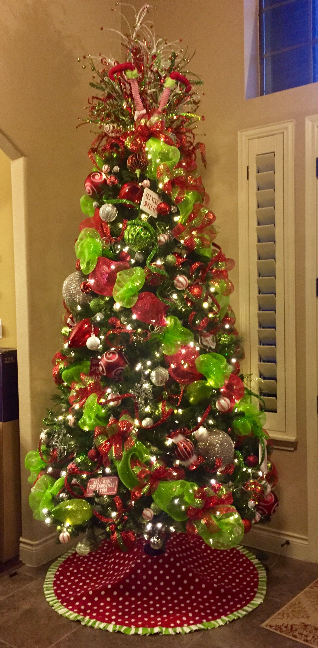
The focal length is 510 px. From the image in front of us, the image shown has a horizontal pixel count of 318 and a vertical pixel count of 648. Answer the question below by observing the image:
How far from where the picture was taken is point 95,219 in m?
2.23

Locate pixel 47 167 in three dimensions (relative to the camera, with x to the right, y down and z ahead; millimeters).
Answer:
(-587, -825, 2664)

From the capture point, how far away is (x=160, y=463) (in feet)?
6.54

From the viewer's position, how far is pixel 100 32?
3.01 metres

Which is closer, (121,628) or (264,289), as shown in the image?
(121,628)

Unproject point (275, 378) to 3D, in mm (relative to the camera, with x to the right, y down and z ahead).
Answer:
(611, 287, 2660)

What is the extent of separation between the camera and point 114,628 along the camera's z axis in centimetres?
202

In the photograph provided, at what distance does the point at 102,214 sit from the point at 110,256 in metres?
0.18

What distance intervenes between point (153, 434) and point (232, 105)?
1796 mm

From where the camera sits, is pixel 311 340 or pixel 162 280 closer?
pixel 162 280

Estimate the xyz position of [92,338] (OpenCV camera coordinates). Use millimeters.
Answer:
(-272, 57, 2070)

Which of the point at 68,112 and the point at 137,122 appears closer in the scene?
the point at 137,122

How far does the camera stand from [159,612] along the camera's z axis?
6.88ft

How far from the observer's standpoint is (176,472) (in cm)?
201

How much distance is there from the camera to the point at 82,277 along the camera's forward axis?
7.38 ft

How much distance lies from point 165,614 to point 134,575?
0.23m

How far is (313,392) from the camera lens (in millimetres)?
2525

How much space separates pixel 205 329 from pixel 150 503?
771 mm

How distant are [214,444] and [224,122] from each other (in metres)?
1.74

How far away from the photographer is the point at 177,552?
2.40 m

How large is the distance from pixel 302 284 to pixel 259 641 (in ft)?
5.15
